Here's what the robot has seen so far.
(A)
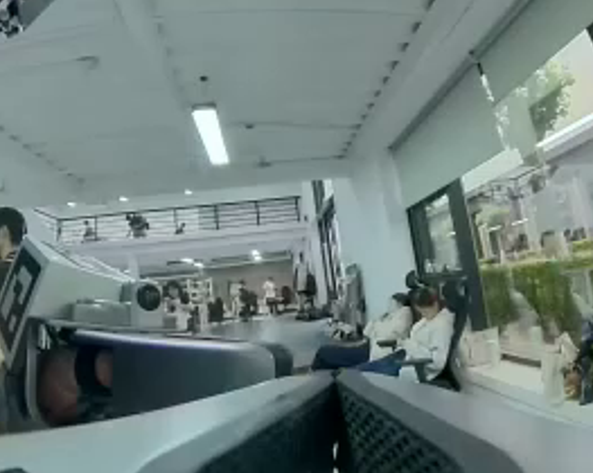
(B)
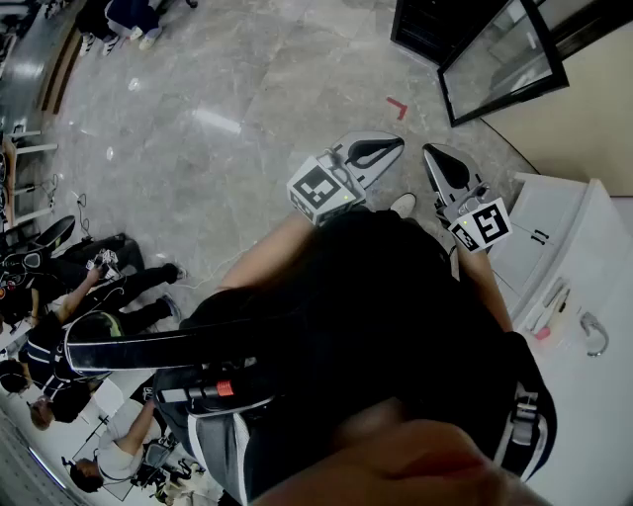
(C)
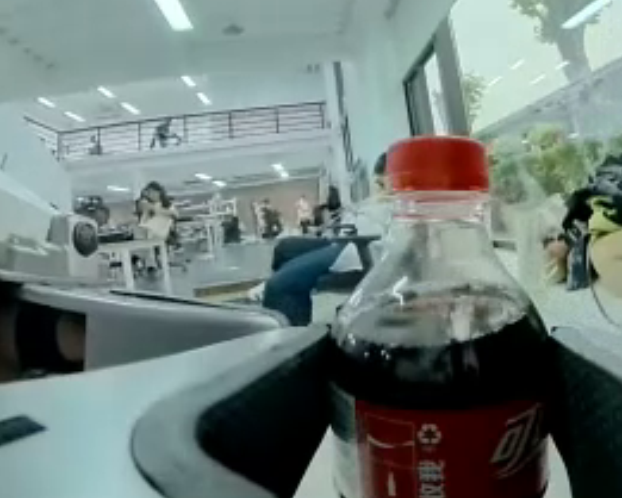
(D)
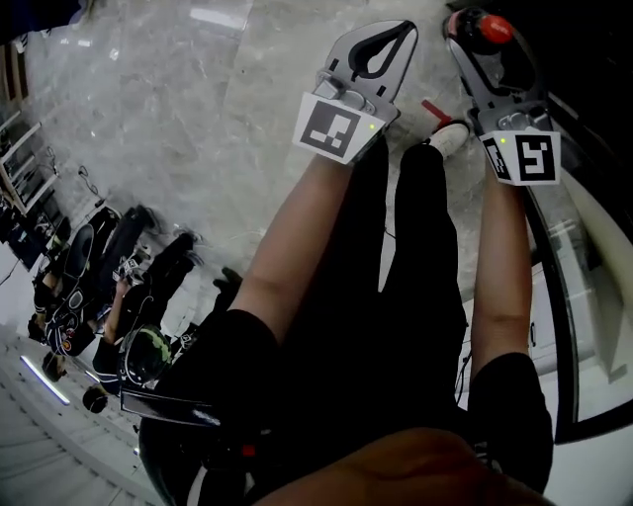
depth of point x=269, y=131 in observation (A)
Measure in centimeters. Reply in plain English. Its depth is about 366cm.
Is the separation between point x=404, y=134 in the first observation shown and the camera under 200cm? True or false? false
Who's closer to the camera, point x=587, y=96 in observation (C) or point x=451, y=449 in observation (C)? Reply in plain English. The closer one is point x=451, y=449 in observation (C).
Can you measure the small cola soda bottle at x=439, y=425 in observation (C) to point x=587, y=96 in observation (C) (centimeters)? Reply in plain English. Just about 144cm.
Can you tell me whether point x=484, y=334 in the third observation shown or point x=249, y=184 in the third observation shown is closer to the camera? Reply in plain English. Point x=484, y=334 in the third observation shown is nearer.
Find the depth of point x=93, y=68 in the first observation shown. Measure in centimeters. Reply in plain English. I'd say 223cm.
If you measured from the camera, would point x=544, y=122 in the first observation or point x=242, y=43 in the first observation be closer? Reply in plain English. Point x=544, y=122 in the first observation is nearer the lens.
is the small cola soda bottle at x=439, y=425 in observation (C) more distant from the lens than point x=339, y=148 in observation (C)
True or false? false
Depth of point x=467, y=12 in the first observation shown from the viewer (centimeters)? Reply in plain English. It's roughly 167cm from the lens.
